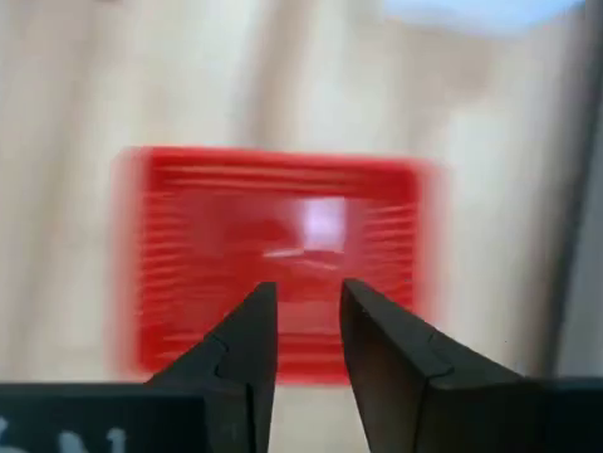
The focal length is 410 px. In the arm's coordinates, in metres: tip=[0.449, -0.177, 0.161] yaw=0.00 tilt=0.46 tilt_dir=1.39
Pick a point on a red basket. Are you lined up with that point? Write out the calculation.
Red basket: pixel (298, 220)
Going straight down, the gripper lands at: (263, 282)
Offset right in the picture ≈ 0.020 m
Offset up in the picture ≈ 0.039 m
Picture right, in the arm's axes = (cos(yaw), sin(yaw)) = (cos(0.00), sin(0.00)) = (1.000, 0.000)
Picture up, in the arm's axes = (-sin(yaw), cos(yaw)) = (0.000, 1.000)
Move = offset right × picture right + offset up × picture up = 0.020 × (1.000, 0.000) + 0.039 × (0.000, 1.000) = (0.020, 0.039) m
New position = tip + move = (0.449, -0.177) + (0.020, 0.039) = (0.469, -0.138) m
Distance to move = √(0.020² + 0.039²) = 0.044 m
Lined up (within 0.02 m)? 0.044 ≥ 0.02, so no
